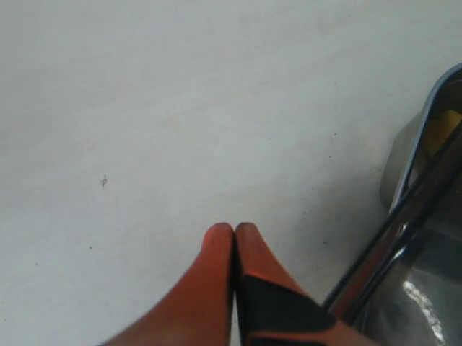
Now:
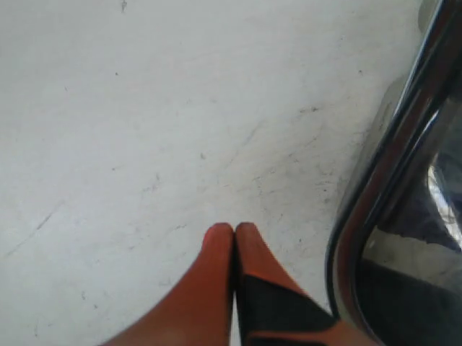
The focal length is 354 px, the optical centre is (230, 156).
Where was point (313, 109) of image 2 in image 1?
hidden
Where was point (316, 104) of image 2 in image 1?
hidden
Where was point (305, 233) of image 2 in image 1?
out of view
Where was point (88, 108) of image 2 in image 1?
[58, 287]
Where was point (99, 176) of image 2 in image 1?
out of view
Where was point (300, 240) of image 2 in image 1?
out of view
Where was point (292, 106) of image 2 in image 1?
hidden
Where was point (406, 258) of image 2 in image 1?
out of view
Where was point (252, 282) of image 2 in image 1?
on the gripper
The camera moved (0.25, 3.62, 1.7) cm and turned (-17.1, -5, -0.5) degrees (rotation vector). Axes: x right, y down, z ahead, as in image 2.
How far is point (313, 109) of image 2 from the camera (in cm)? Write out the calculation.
Match in image 1: hidden, so can't triangulate
Estimated depth ~ 19.4 cm
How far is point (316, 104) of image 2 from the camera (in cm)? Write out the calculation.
Match in image 1: hidden, so can't triangulate
Estimated depth ~ 19.4 cm
